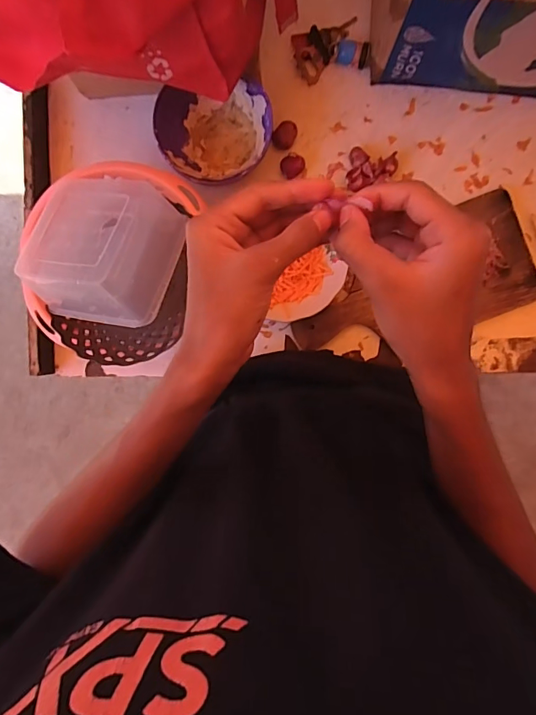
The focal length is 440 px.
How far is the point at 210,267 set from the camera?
0.259 m

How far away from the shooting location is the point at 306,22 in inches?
24.10

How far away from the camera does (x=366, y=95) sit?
630 mm

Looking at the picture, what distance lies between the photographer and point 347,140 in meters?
0.632

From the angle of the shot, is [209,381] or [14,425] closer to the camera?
[209,381]

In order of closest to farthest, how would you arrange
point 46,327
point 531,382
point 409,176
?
point 46,327 < point 409,176 < point 531,382

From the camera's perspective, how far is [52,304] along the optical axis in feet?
1.858

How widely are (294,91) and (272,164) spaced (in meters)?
0.116

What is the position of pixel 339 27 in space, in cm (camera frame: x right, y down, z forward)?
(10.1, -46.5, 62.1)

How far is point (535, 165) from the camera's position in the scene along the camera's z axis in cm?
62.6

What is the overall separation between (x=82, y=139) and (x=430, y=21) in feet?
1.577

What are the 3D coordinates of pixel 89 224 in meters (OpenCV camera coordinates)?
(-0.229, -0.170, 0.565)

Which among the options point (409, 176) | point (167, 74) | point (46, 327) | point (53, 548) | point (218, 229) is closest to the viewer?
point (218, 229)

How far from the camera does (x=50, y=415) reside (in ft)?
4.692

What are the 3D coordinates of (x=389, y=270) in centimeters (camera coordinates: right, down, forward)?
(6.9, -4.9, 25.0)

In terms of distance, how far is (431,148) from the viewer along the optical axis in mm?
632

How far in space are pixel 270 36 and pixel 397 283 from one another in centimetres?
57.8

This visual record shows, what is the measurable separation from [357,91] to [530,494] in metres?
1.302

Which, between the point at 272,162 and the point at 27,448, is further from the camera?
the point at 27,448

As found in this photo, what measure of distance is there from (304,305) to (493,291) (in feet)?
0.875

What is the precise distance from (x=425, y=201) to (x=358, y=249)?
0.148 feet

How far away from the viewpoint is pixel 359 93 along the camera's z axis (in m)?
0.631
